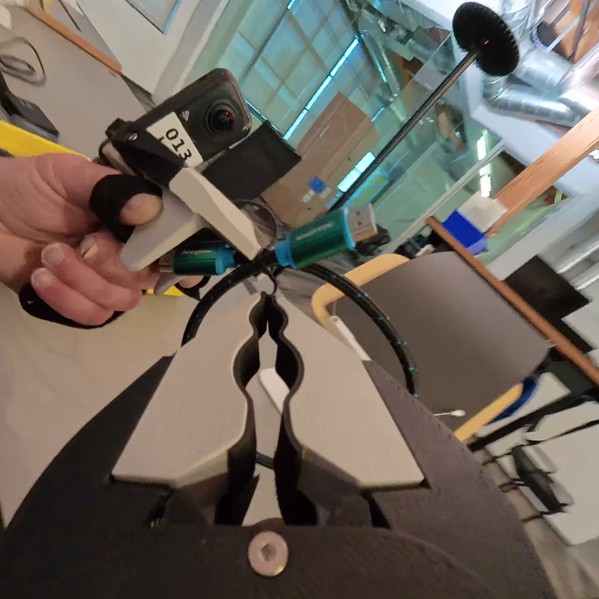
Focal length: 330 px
Query: Judge whether the spot at pixel (476, 121) lies more than 3 m away from the camera. Answer yes or no.
Result: Yes.
Query: If you measured straight from the spot at pixel (137, 198) to the spot at pixel (567, 205) with a ruler, what would you get (m)?
Result: Close to 4.52 m.
Query: Distance of the spot at pixel (476, 35) from the lens (m)?
Result: 1.83 m.
Query: dist the spot at pixel (476, 121) to the spot at pixel (394, 469) (m)?
Result: They're about 4.93 m apart.
Query: If I'm looking through this camera, how far away is the spot at pixel (567, 205) (m)?
Result: That's 3.67 m.
Query: Pick the farther one: the spot at pixel (137, 198) or the spot at pixel (166, 119).
Result: The spot at pixel (166, 119) is deeper.
Query: Please report the distance between the lens and the spot at pixel (541, 79). I need it in m.
Result: 3.25 m from the camera.
Query: How far is it from the spot at pixel (541, 79) over to the spot at pixel (166, 119) (m)?
Result: Approximately 4.08 m.
